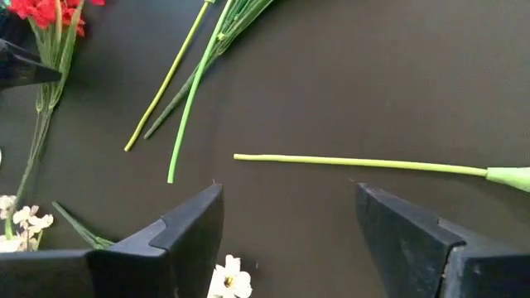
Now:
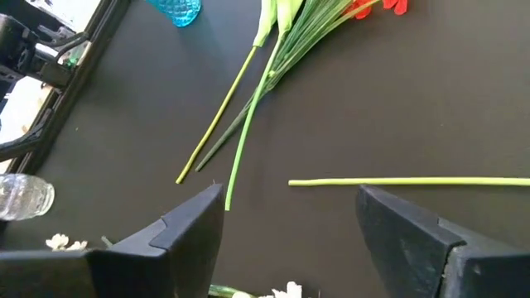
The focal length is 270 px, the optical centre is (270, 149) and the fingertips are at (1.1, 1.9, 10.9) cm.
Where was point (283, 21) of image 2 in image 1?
out of view
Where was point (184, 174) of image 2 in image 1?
[132, 141]
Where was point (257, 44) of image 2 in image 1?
[208, 0]
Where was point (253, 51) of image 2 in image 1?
[205, 7]
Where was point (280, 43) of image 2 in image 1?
[231, 1]
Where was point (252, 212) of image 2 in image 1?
[198, 184]
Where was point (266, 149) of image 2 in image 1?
[213, 120]
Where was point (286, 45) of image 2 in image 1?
[237, 3]
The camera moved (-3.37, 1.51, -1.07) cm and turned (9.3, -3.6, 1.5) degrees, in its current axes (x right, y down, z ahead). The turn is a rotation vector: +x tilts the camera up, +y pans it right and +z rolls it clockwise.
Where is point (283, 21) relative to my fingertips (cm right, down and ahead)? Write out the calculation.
Same point in image 1: out of view, so can't triangulate
Depth by eye ≈ 29.2 cm
Right of the camera ≈ 1.5 cm
Down from the camera ≈ -14.0 cm
From the fingertips = (right, down, depth) − fingertips = (1.5, -14.0, 29.2) − (1.1, 1.9, 10.9) = (0.4, -15.9, 18.3) cm
Would the fingertips close on that exact spot? no
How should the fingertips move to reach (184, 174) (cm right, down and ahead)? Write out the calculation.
Same point in image 1: (132, 141)
Lens distortion: small
Without the rotation = (132, 141) rotated by (-9.3, 3.6, -1.5) degrees = (152, 188)
Parallax in x = 152 − 184 = -32 px
Pixels from centre = 152 − 270 = -118 px
Depth = (focal length × move right − pixels from centre × move ahead) ÷ parallax = (270 × (-3.37) − (-118) × (-1.07)) ÷ (-32) = (-909.9 − 126.26) ÷ (-32) = -1036.16 ÷ (-32) = 32.4 cm
Right of the camera = (x − centre x) × depth ÷ focal length = (184 − 270) × 32.4 ÷ 270 = -10.3 cm
Down from the camera = (y − centre y) × depth ÷ focal length = (174 − 149) × 32.4 ÷ 270 = 3.0 cm
From the fingertips = (right, down, depth) − fingertips = (-10.3, 3.0, 32.4) − (1.1, 1.9, 10.9) = (-11.4, 1.1, 21.5) cm
Would the fingertips close on that exact spot? no
